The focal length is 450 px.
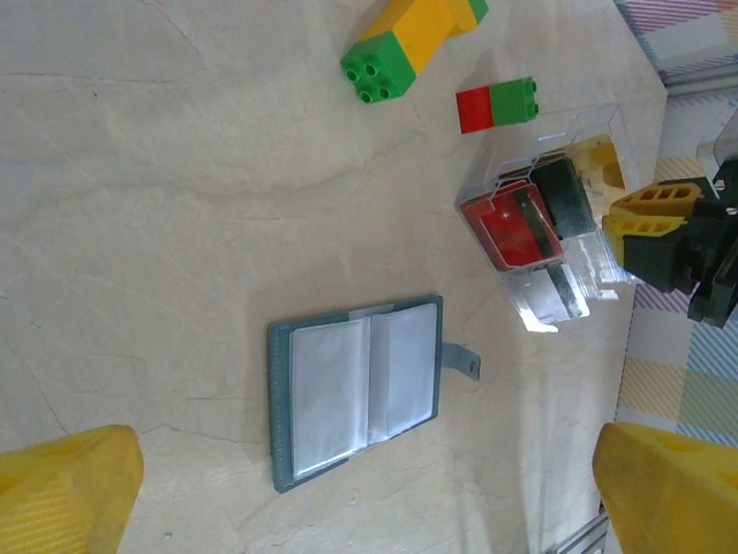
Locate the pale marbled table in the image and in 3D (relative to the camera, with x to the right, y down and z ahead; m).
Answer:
(174,173), at (-0.089, -0.050, 0.215)

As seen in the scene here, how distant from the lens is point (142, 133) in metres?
0.203

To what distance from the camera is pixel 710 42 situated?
25.69 inches

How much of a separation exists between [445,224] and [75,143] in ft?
0.848

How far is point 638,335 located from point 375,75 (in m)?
0.735

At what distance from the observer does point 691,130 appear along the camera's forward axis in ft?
2.486

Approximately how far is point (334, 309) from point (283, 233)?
64 millimetres

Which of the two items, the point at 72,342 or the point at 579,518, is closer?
the point at 72,342

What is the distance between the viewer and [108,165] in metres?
0.195

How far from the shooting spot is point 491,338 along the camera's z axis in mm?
435

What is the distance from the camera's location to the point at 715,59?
0.694m

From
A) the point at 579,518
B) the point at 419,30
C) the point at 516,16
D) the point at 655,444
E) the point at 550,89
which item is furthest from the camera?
the point at 579,518

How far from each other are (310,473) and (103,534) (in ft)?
0.711

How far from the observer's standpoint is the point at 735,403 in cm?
68.0

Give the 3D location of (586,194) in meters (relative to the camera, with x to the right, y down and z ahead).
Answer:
(0.182, -0.068, 0.366)

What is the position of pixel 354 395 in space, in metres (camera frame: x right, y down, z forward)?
(-0.005, 0.078, 0.302)

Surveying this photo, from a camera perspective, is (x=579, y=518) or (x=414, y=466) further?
(x=579, y=518)

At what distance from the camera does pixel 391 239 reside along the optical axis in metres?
0.323
